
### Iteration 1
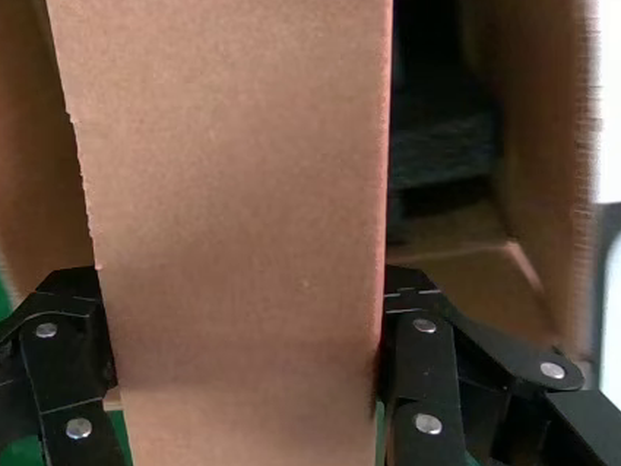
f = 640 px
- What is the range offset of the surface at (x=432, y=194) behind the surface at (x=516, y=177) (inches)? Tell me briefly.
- Just about 4.2 in.
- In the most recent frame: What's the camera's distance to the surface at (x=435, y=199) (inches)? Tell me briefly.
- About 20.7 in.

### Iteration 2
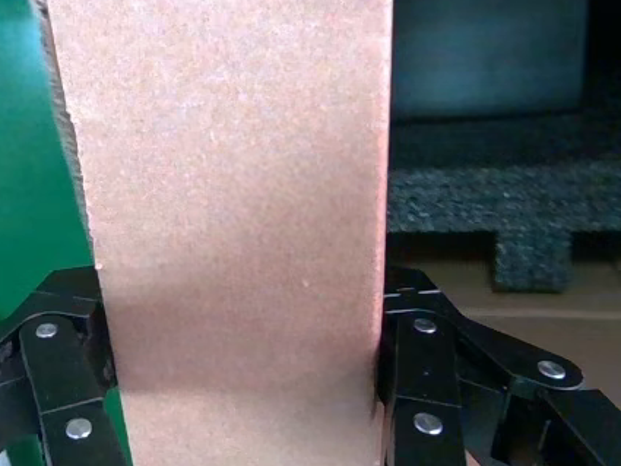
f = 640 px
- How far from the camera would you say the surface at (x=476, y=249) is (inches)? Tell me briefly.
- Roughly 18.0 in.

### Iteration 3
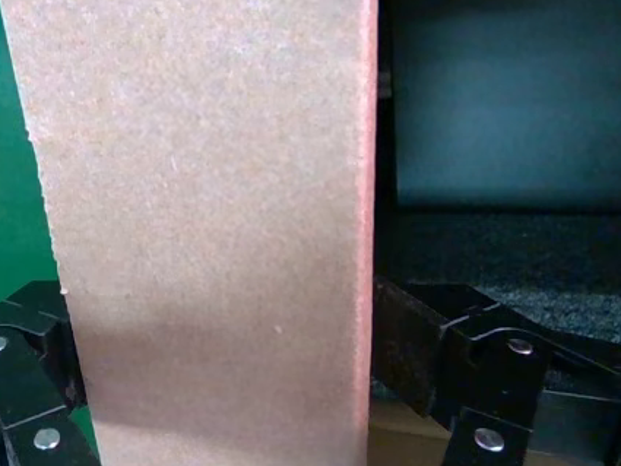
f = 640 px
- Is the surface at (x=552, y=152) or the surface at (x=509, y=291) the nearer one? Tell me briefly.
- Looks like the surface at (x=509, y=291).
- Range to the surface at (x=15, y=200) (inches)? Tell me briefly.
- Depth: 55.5 in.
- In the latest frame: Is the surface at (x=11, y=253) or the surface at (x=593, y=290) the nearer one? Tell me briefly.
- Closer: the surface at (x=593, y=290)
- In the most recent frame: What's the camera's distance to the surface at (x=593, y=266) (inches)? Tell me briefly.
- Depth: 13.2 in.
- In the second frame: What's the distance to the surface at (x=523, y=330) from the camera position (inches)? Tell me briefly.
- The surface at (x=523, y=330) sits about 15.2 in away.
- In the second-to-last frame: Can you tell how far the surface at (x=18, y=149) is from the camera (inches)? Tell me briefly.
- Close to 54.1 in.
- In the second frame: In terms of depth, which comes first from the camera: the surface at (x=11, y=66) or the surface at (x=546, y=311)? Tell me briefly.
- The surface at (x=546, y=311).
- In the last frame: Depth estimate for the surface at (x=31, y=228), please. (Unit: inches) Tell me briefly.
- I'd say 56.5 in.
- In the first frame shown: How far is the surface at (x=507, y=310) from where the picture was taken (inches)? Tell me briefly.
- I'd say 15.6 in.
